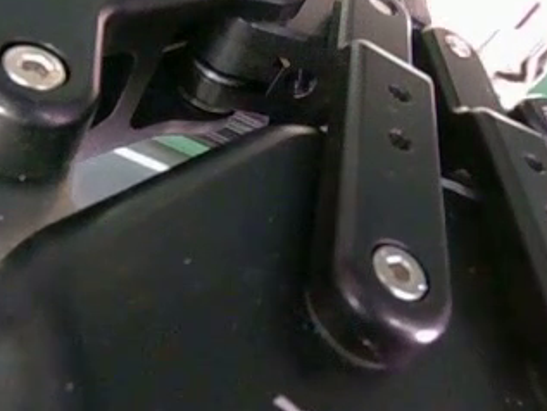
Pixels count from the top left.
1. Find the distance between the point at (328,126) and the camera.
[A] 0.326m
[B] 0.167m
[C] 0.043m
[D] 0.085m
[D] 0.085m
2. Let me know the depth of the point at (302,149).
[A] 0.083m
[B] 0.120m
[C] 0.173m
[A] 0.083m
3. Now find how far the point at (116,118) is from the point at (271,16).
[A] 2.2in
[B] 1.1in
[B] 1.1in
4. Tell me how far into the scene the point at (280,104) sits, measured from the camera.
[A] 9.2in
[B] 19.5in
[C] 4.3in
[C] 4.3in
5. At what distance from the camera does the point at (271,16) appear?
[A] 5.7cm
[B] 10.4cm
[B] 10.4cm
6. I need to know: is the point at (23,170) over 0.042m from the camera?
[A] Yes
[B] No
[A] Yes
